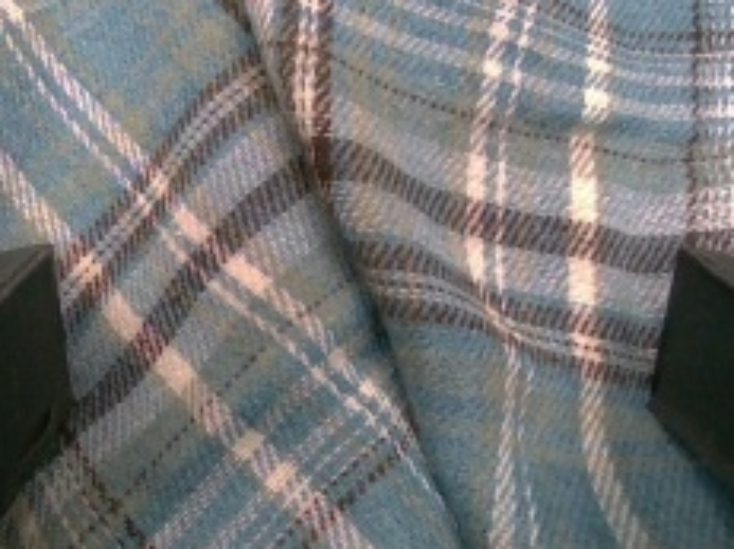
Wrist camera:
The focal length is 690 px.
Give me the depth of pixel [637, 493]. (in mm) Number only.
98
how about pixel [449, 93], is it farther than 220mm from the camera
No.
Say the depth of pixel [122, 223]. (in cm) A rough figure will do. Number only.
10
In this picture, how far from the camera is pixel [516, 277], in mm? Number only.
105
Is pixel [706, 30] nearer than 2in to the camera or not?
No.
